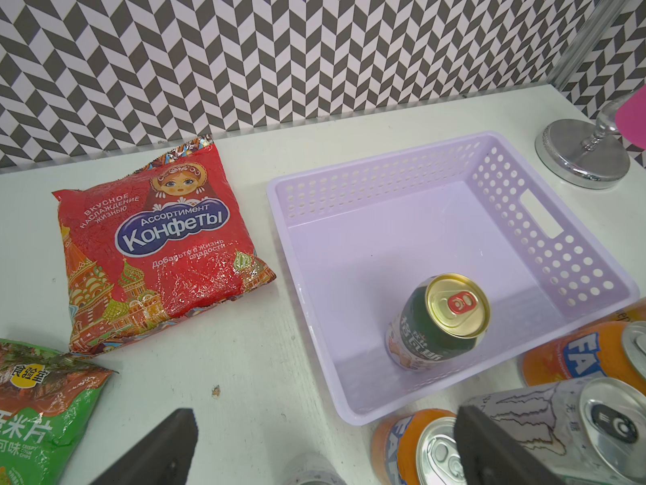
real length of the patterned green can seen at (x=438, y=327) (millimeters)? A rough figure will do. 108
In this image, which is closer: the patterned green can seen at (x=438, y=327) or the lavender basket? patterned green can
